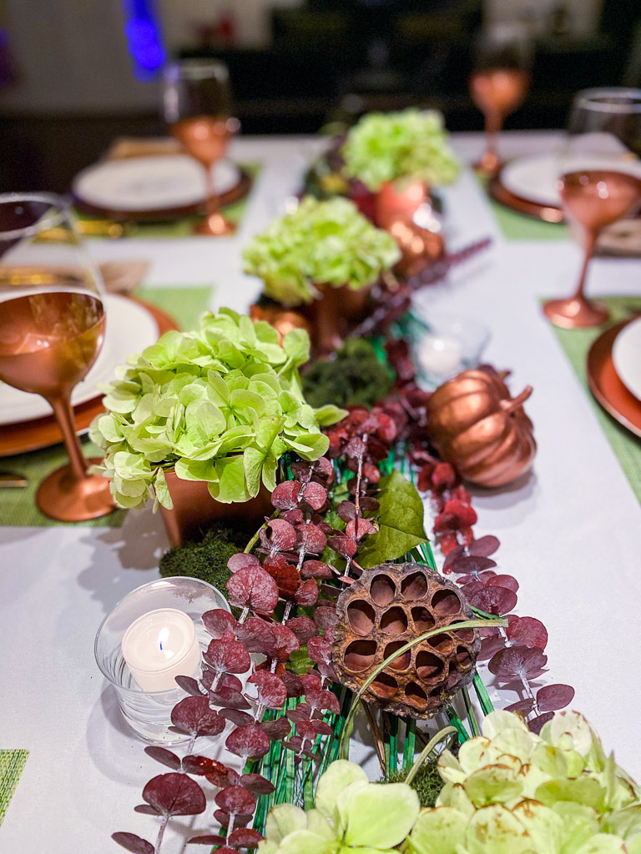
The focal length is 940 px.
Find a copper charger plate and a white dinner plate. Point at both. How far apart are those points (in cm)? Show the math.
Copper charger plate: at (167, 212), depth ≈ 152.6 cm
White dinner plate: at (150, 182), depth ≈ 162.7 cm
Gap across the image ≈ 8.7 cm
Depth gap = 162.7 - 152.6 = 10.1 cm
Straight-line distance = √(gap across the image² + depth gap²) = √(8.7² + 10.1²) = 13.3 cm
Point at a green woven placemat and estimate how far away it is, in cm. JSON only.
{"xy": [185, 221], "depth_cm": 153.6}
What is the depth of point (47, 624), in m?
0.92
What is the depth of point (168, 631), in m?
0.85
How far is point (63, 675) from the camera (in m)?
0.88
